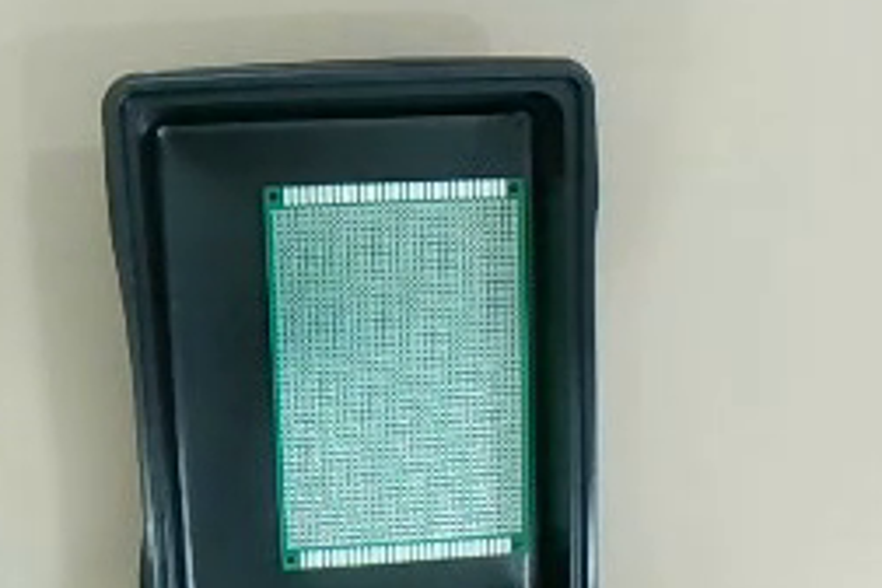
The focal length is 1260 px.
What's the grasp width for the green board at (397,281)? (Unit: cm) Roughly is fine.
8
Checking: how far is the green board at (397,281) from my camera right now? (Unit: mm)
381
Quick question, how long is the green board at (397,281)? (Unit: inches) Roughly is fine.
5
